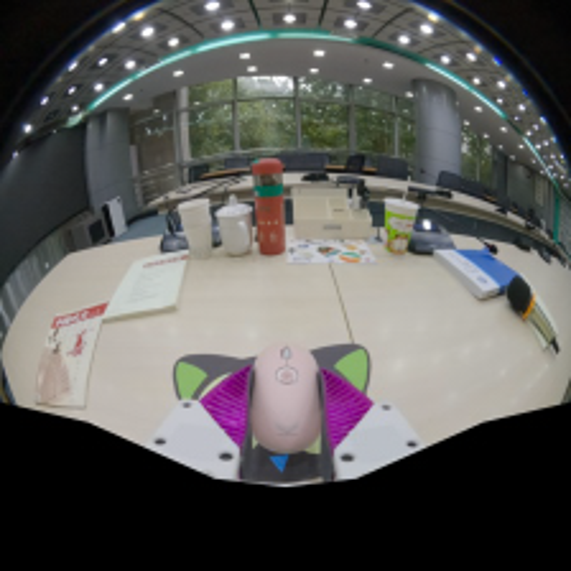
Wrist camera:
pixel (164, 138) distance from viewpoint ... 364cm.
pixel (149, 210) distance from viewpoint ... 437cm.
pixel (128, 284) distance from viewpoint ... 43cm.
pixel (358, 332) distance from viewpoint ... 31cm.
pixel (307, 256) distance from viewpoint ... 52cm.
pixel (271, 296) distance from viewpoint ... 39cm.
